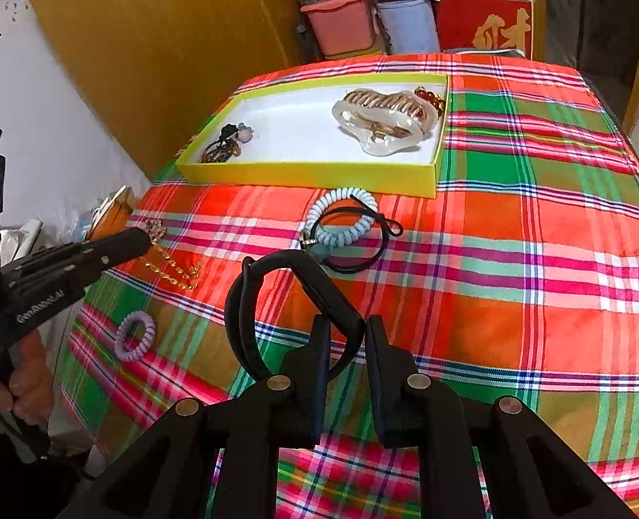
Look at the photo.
1. Could you estimate how far the plaid cloth at <541, 264> is from the camera? Report lengths in mm.
153 millimeters
2. Determine whether the yellow tray at <308, 174> is positioned at a distance of less than 150 millimeters from the camera.
No
3. Find which of pixel <319, 400> and pixel <527, 472> lies farther from the camera.
Pixel <319, 400>
4. what's the real distance the yellow tray at <308, 174> to the plaid cloth at <541, 264>
Report lengths in mm.
188 millimeters
5. What's the length of the vector from pixel <527, 472> to pixel <452, 219>? Report lengths in mm.
177 millimeters
6. Give me the depth of pixel <328, 469>. Report lengths in mm.
136 millimeters
